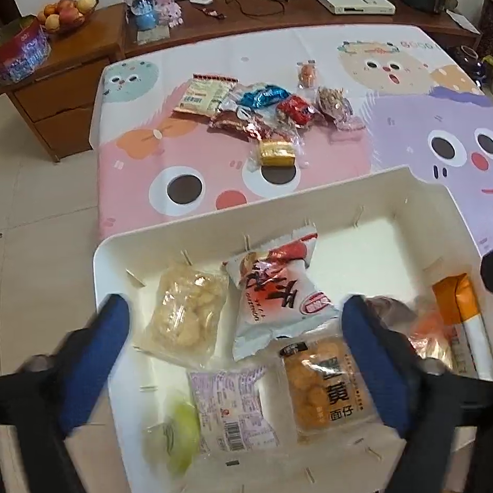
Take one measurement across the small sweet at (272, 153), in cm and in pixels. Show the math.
Real size ≈ 4.2 cm
Opposite edges: (259, 153), (294, 153)
Size in pixels = 294 − 259 = 35 px
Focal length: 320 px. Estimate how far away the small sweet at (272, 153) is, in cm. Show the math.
Depth = focal length × real size / size in pixels = 320 × 4.2 / 35 = 38.4 cm
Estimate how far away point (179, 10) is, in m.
1.112
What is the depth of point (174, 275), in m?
0.295
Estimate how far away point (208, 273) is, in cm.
30.0
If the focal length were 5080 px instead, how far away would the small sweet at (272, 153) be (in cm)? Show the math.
Depth = focal length × real size / size in pixels = 5080 × 4.2 / 35 = 609.6 cm
